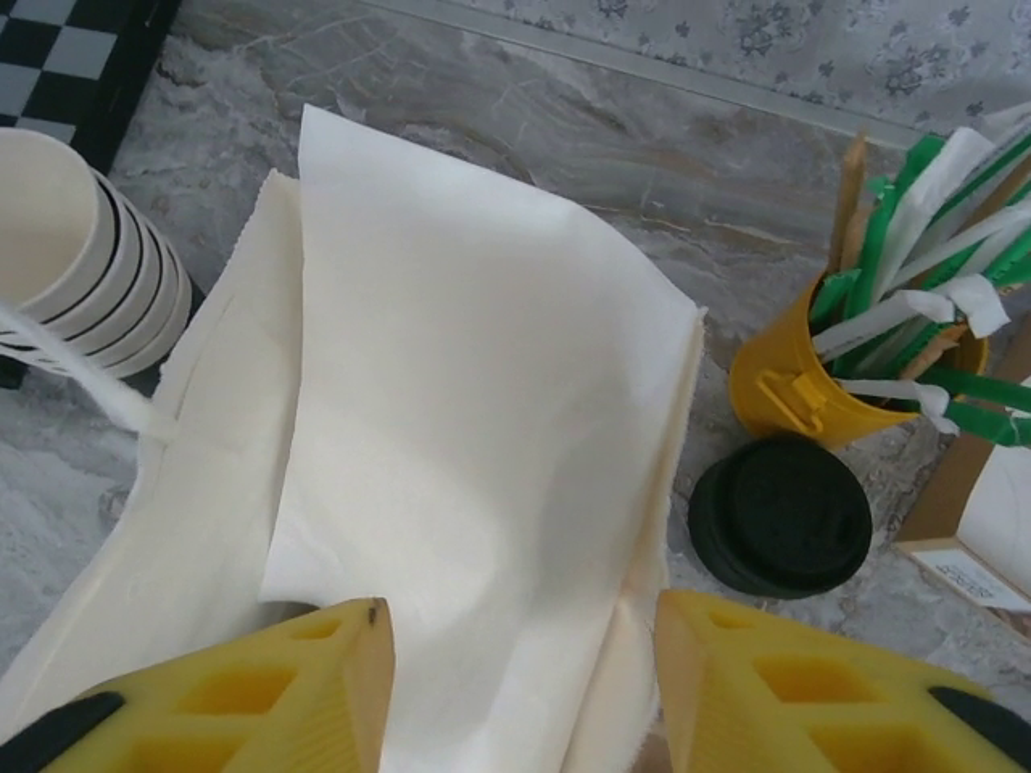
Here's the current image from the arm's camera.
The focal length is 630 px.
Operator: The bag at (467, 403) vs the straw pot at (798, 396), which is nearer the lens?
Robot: The bag.
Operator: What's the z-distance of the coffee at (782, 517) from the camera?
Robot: 33.7 cm.
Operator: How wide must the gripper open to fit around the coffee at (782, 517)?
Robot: 9.9 cm.
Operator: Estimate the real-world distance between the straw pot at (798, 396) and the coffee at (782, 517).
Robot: 6.5 cm.
